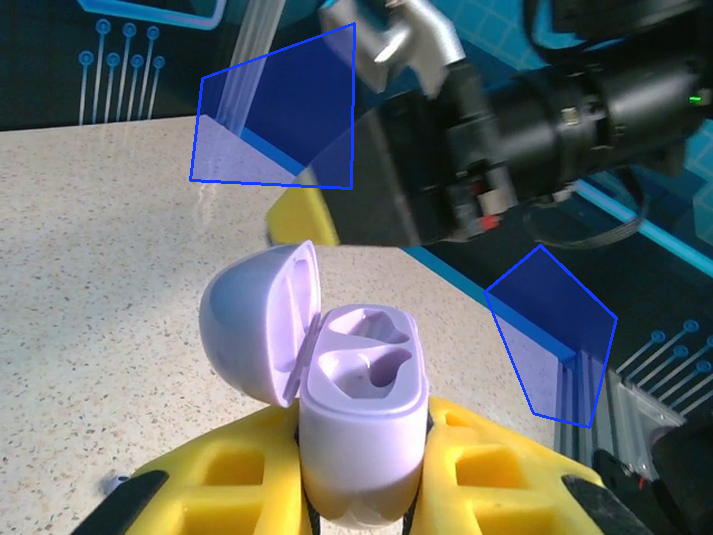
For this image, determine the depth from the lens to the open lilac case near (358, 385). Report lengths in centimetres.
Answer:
7.4 centimeters
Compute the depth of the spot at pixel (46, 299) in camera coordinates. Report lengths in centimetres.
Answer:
34.9 centimeters
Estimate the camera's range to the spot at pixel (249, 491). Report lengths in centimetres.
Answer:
5.8 centimeters
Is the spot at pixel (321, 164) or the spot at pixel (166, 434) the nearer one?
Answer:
The spot at pixel (321, 164)
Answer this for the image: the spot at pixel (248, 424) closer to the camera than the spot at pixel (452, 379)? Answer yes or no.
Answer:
Yes
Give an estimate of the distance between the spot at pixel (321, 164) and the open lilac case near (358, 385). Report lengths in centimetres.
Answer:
12.2 centimeters
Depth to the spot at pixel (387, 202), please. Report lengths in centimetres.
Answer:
17.7 centimeters
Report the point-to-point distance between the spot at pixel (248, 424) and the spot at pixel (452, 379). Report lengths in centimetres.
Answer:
45.3 centimeters
